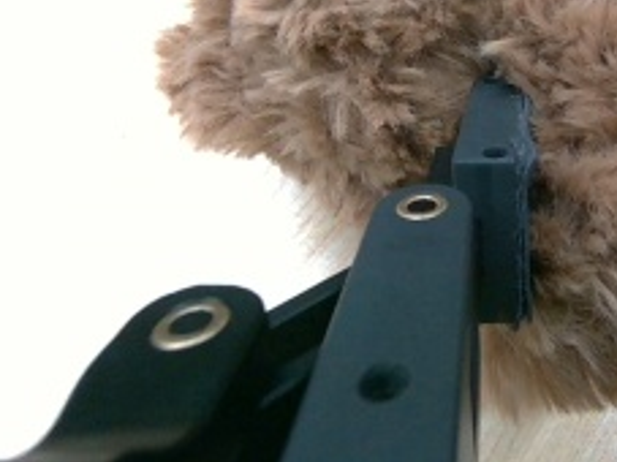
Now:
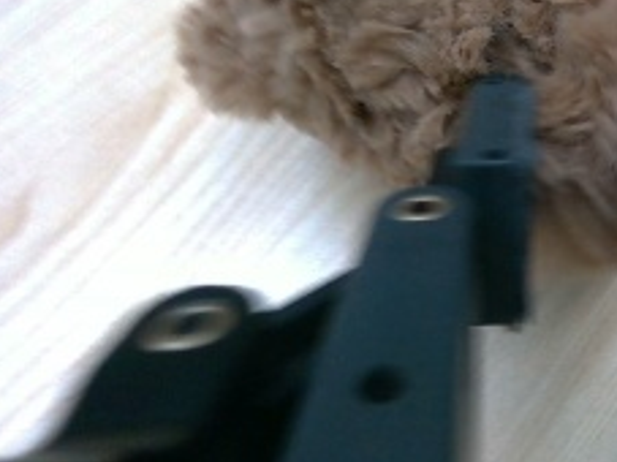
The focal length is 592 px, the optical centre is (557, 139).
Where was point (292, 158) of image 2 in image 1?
[287, 198]
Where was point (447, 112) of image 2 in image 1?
hidden
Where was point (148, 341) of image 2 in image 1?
on the gripper
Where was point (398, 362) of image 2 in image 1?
on the gripper
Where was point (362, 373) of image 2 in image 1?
on the gripper
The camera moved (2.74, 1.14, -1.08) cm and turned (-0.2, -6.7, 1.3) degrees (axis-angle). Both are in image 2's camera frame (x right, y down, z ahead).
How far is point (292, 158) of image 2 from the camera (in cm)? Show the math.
In image 1: (287, 198)
Lens distortion: small
Without the rotation = (287, 198) rotated by (0.2, 6.7, -1.3) degrees = (368, 198)
Disparity in x = 368 - 292 = 76 px
Pixels from centre = 368 - 557 = -189 px
Depth = (focal length · move right - pixels from centre · move ahead) / disparity = (592 · 2.74 - (-189) · (-1.08)) / 76 = (1622.08 - 204.12) / 76 = 1417.96 / 76 = 18.7 cm
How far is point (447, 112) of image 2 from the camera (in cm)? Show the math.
In image 1: hidden, so can't triangulate
Depth ≈ 10.9 cm
